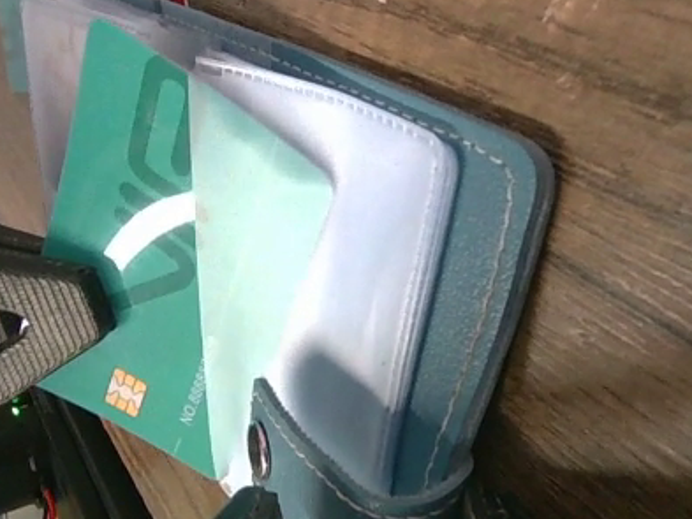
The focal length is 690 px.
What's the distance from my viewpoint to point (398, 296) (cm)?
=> That's 9.1 cm.
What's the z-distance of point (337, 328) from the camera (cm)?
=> It's roughly 10.3 cm from the lens.
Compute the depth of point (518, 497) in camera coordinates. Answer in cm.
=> I'd estimate 8.9 cm.
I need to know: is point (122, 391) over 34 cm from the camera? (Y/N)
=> N
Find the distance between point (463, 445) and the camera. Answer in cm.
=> Roughly 9.0 cm.
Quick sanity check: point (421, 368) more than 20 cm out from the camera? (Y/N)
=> N
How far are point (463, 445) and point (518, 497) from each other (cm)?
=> Looks like 1.0 cm.
